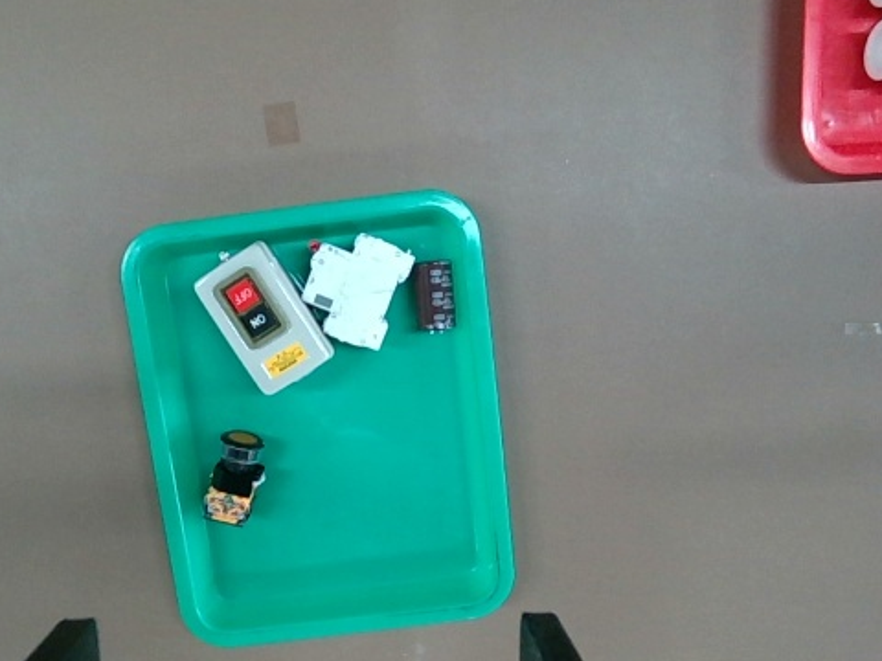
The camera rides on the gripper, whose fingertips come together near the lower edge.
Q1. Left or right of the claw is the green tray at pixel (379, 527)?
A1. Right

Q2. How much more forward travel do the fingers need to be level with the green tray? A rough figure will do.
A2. 40 centimetres

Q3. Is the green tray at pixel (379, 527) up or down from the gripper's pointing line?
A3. Down

